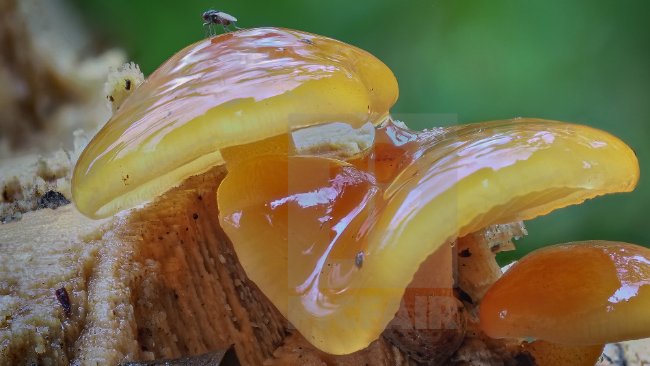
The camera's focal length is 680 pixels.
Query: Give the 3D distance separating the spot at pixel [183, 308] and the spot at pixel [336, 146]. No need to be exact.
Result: I'd say 1 inch.
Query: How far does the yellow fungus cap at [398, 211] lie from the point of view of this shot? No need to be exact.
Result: Depth: 2 inches.
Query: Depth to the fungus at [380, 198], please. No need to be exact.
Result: Maybe 2 inches.
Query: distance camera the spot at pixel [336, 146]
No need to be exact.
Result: Roughly 3 inches from the viewpoint.
